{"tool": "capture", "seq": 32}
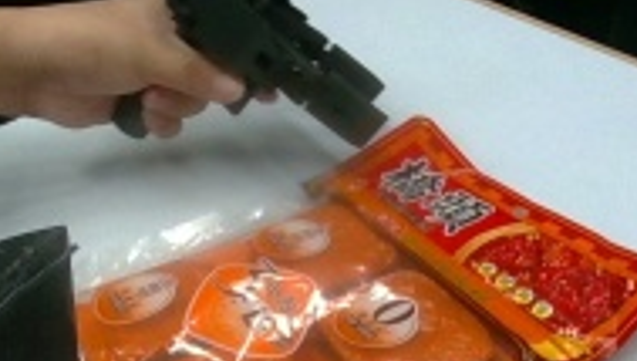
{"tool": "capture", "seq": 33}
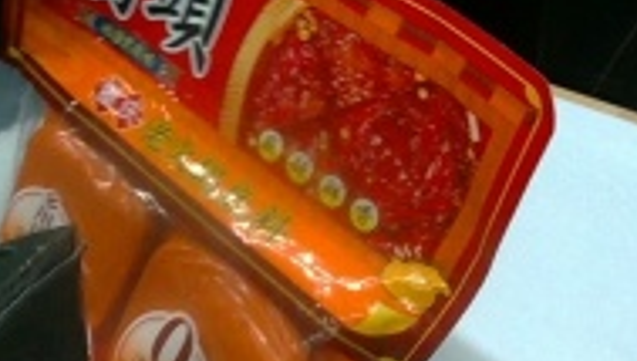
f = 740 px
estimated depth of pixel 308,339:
19 centimeters
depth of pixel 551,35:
165 centimeters
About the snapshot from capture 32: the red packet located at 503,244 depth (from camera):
35 centimeters
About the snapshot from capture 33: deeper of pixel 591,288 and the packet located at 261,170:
pixel 591,288
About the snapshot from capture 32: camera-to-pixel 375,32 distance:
63 centimeters
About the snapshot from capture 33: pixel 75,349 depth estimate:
9 centimeters
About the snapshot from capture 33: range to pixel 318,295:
19 centimeters
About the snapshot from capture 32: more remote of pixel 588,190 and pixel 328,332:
pixel 588,190
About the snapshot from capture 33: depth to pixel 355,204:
20 centimeters
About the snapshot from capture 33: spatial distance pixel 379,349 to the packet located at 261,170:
6 centimeters
